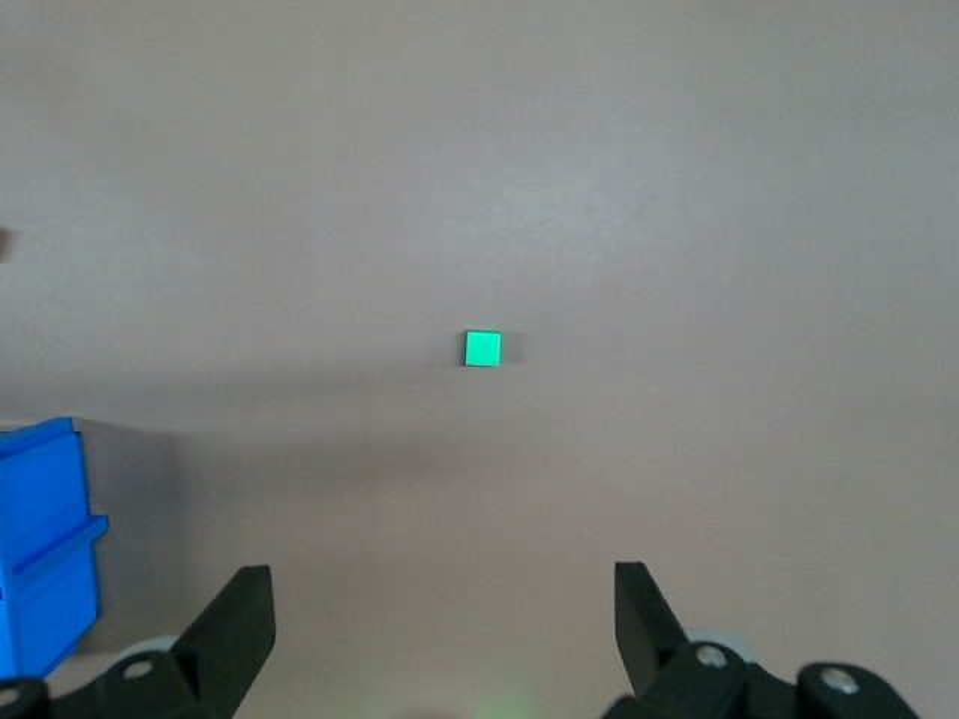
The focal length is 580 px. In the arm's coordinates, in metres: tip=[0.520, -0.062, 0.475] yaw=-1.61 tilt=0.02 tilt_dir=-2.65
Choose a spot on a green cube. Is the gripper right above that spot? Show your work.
Green cube: at (483, 349)
Spot straight below the gripper: (464, 362)
Gap right in the picture: about 0.020 m
Gap up in the picture: about 0.013 m
Picture right, in the arm's axes = (cos(yaw), sin(yaw)) = (cos(-1.61), sin(-1.61)) = (-0.039, -0.999)
Picture up, in the arm's axes = (-sin(yaw), cos(yaw)) = (0.999, -0.039)
Move = gap right * picture right + gap up * picture up = 0.020 * (-0.039, -0.999) + 0.013 * (0.999, -0.039) = (0.012, -0.020) m
Target = tip + move = (0.520, -0.062) + (0.012, -0.020) = (0.532, -0.082) m
Length of the move = sqrt(0.012^2 + (-0.020)^2) = 0.023 m
Lined up (within 0.02 m)? 0.023 >= 0.02, so no
